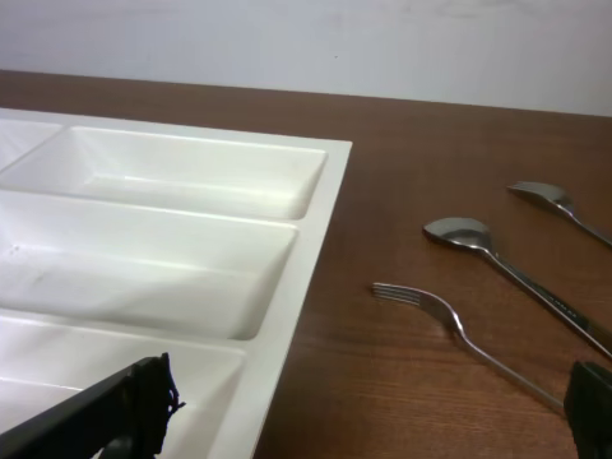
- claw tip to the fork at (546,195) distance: 0.357 metres
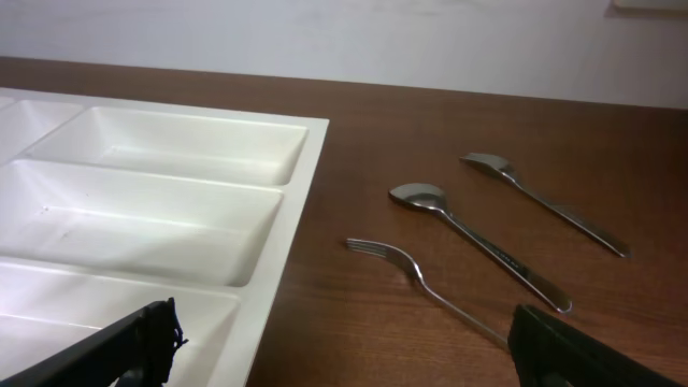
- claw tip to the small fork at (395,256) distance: 0.216 metres
